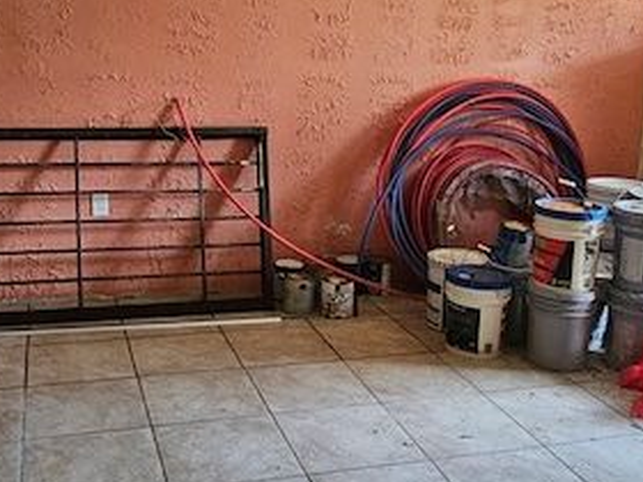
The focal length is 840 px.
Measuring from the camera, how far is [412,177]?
15.8 feet

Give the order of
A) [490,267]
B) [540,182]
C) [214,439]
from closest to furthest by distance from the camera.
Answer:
1. [214,439]
2. [490,267]
3. [540,182]

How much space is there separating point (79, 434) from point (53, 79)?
189 centimetres

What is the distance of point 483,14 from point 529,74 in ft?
1.57

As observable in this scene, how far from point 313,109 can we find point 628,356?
6.61ft

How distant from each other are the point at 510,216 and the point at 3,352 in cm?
292

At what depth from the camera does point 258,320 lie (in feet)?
14.2

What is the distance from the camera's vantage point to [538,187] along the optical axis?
4864mm

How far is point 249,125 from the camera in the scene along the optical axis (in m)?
4.47

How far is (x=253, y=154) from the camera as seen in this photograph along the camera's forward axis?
452 cm

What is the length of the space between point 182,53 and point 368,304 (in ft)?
5.53

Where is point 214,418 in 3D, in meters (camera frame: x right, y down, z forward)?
(-0.41, 0.67, 3.25)

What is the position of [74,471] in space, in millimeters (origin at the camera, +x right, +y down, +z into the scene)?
(-822, 759, 2834)

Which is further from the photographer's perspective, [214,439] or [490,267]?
[490,267]

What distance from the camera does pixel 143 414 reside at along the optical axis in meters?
3.25

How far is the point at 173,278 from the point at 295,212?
2.50 feet

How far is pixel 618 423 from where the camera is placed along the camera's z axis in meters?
3.41

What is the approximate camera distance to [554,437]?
3252mm

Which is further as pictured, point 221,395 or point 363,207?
point 363,207

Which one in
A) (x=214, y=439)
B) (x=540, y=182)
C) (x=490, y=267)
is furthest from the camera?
(x=540, y=182)

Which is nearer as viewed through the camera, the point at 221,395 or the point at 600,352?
the point at 221,395

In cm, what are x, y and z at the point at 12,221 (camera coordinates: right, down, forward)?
(-157, -11, 420)

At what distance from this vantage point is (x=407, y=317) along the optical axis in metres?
4.50
